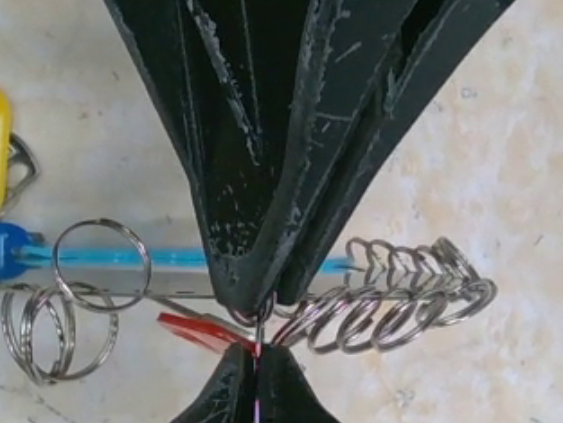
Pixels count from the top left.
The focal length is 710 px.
Question: How much distance separates the camera from pixel 153,22? I need it in mm. Just the number.
Answer: 133

Question: So how much further back is pixel 157,373 than pixel 258,317, then? I need it in mm. Just the number.
Answer: 132

Question: Tell me: pixel 335,393 or pixel 142,283, which is nearer the camera?
Answer: pixel 142,283

